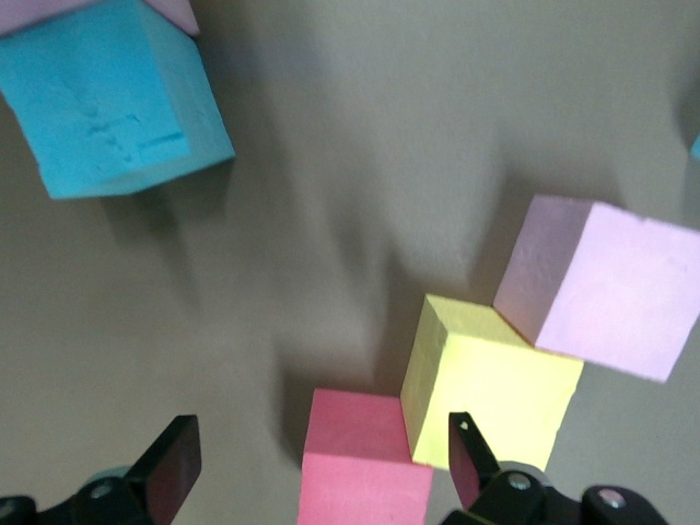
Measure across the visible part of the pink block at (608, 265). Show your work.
Real size ≈ 6.1 cm
Endpoints: (581, 357), (625, 213)
Apparent size = sqrt((625 - 581)^2 + (357 - 213)^2) = 151 px
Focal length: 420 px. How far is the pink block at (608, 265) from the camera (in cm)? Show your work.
Depth = focal length * real size / apparent size = 420 * 6.1 / 151 = 17.0 cm
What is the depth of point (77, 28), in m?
0.149
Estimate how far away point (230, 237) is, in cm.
22.4
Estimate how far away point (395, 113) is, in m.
0.210
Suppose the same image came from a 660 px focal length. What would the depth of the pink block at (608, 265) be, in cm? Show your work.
Depth = focal length * real size / apparent size = 660 * 6.1 / 151 = 26.7 cm
